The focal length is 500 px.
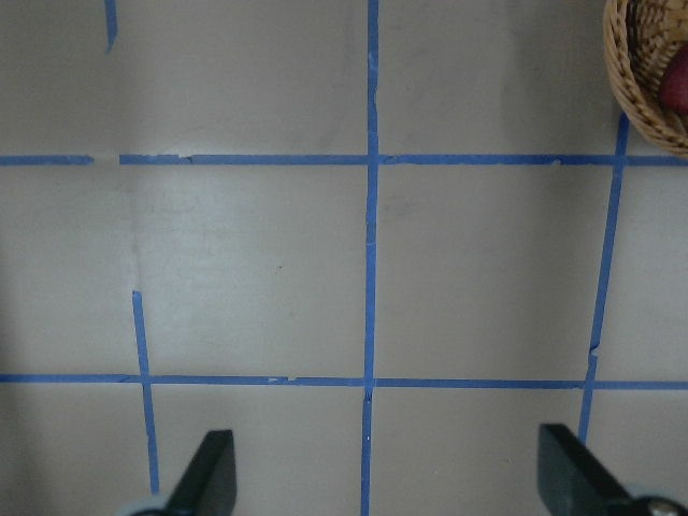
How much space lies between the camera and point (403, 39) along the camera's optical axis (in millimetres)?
458

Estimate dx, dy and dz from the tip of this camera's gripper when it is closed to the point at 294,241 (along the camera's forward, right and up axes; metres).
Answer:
(0.348, -0.065, 0.075)

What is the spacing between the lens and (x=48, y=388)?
1.832 feet

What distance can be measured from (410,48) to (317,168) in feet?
0.456

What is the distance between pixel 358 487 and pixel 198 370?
23.0cm

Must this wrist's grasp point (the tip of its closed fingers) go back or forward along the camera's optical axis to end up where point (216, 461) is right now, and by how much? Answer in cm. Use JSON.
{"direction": "back", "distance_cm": 3.4}

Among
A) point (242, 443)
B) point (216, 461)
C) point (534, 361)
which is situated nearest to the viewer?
point (216, 461)

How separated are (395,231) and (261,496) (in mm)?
351

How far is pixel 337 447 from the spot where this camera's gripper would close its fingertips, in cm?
43.7

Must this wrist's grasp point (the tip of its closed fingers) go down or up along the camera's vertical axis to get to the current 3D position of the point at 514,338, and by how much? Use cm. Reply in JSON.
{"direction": "down", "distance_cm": 2.7}

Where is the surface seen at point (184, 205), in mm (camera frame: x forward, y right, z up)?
(502, -162, 52)

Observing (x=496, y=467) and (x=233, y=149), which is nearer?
(x=233, y=149)

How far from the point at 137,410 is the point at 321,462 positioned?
8.56 inches

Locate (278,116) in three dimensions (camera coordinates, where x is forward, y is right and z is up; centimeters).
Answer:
(47.8, -6.4, 13.5)

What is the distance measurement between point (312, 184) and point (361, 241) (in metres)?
0.075

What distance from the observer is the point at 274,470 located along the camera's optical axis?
578mm

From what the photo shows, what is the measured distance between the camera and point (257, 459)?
0.575 m

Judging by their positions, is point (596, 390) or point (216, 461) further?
point (596, 390)

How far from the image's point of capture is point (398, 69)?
46.4 centimetres

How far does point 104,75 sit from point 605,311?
55.0 centimetres

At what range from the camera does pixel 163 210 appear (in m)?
0.504

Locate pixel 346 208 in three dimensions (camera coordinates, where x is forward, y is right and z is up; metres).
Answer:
(0.498, 0.000, 0.050)

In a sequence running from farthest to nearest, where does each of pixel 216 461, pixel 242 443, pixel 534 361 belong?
pixel 242 443 > pixel 534 361 > pixel 216 461

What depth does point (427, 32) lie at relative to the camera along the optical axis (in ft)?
1.496

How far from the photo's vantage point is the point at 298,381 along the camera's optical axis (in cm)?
54.8

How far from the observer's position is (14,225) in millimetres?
512

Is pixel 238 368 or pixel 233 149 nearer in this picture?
pixel 233 149
